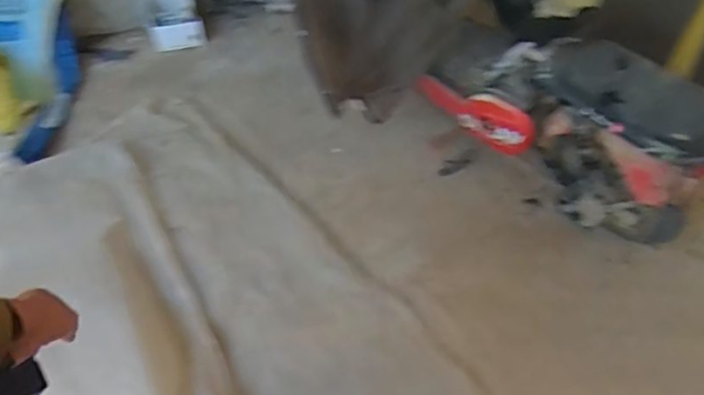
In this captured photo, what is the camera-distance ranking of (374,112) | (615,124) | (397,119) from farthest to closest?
(397,119) → (374,112) → (615,124)

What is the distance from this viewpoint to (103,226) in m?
1.606

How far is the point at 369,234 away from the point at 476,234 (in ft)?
0.977

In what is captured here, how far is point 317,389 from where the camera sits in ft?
4.159

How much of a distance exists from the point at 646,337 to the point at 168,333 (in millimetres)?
1164

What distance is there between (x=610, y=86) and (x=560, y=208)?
378 mm

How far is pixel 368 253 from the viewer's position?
1.547 meters

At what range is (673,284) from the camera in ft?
4.920

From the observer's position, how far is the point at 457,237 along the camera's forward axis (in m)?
1.597

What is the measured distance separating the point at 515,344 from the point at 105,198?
1.192 meters

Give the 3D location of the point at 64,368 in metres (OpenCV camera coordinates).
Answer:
(-0.615, 0.367, 1.246)

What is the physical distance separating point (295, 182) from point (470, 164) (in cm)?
55.2

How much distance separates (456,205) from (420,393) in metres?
0.619

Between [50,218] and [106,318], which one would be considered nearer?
[106,318]

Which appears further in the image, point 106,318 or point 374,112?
point 374,112

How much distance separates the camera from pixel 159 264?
1531 millimetres

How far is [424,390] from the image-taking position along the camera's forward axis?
1250mm

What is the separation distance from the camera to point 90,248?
5.128ft

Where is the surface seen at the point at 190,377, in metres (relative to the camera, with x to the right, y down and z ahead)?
(-0.352, 0.391, 1.263)

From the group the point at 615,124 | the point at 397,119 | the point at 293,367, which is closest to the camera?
the point at 615,124

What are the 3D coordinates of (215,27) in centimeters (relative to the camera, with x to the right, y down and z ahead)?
(-64.8, -81.0, 271.7)

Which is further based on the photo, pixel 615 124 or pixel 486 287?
pixel 486 287

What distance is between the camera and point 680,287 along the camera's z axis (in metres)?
1.496
